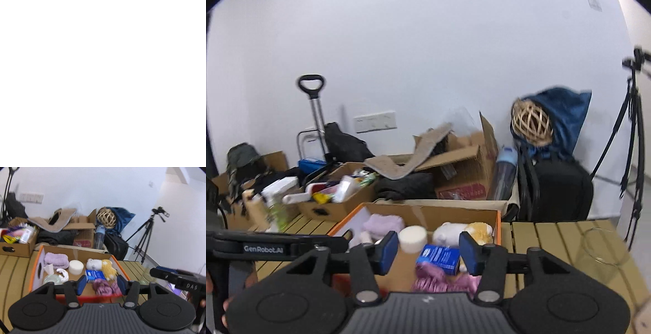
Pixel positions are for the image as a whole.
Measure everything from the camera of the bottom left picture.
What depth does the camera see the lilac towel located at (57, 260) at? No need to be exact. approximately 34 centimeters
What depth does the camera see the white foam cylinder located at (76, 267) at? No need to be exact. approximately 36 centimeters
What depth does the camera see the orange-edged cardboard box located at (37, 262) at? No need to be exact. approximately 25 centimeters
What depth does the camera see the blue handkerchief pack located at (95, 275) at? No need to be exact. approximately 37 centimeters
